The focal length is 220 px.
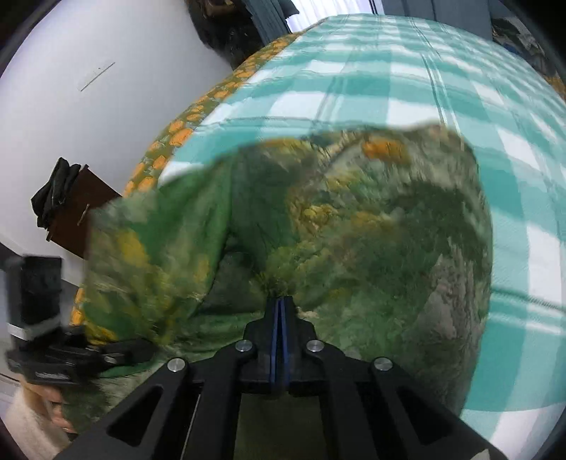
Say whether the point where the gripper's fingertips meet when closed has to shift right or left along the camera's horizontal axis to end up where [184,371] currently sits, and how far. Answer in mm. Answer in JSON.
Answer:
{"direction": "left", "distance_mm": 33}

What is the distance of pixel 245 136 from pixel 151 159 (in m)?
0.25

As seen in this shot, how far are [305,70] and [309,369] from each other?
0.50 m

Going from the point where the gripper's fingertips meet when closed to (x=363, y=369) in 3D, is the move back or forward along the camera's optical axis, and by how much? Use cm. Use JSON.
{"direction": "back", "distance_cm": 6.5}

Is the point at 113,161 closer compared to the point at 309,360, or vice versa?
the point at 309,360

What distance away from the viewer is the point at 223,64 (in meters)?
1.64

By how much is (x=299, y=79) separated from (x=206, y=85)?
1.95 metres

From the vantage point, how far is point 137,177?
0.37 meters

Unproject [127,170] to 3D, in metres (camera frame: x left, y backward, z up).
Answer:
(1.235, -1.364, 0.588)

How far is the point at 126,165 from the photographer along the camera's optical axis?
1339mm

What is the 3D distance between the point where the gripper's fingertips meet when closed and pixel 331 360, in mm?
64

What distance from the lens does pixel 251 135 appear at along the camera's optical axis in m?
0.28

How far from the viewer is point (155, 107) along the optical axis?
4.355 ft

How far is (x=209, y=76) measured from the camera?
63.38 inches

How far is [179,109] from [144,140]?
44.5 cm

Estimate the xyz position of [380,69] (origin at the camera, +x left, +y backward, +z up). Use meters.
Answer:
(-0.193, -0.283, 0.335)

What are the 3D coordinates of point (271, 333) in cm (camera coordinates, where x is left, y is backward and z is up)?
(0.4, -8.8, -3.8)

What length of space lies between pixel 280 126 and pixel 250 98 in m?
0.15

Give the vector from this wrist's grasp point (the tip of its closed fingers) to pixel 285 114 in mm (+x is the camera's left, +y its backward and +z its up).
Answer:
(-6, -154, 228)

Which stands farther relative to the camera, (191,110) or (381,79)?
(191,110)

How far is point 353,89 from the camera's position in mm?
269

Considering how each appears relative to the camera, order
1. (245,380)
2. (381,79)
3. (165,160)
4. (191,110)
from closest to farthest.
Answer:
(245,380) < (381,79) < (165,160) < (191,110)

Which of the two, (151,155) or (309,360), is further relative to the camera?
(151,155)

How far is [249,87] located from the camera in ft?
1.27

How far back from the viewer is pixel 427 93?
0.22 metres

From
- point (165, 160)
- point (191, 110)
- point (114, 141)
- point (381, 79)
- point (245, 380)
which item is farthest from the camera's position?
point (114, 141)

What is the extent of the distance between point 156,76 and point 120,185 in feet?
3.21
